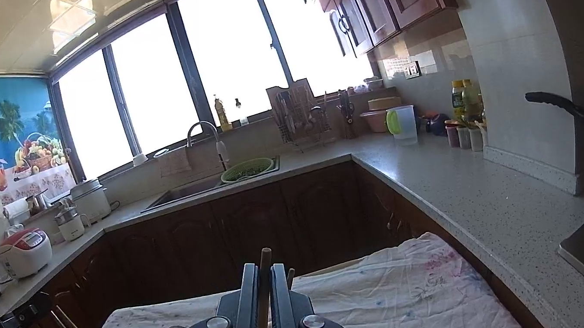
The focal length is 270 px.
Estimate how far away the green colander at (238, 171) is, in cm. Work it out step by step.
Real span ≈ 31.1 cm
Edges: (220, 178), (273, 161)
Span in the image = sqrt((273 - 220)^2 + (178 - 161)^2) = 56 px
Distance = focal length * real span / span in the image = 270 * 31.1 / 56 = 149.9 cm
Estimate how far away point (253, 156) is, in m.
1.72
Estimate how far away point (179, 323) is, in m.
0.48
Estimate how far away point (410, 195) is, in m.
0.59
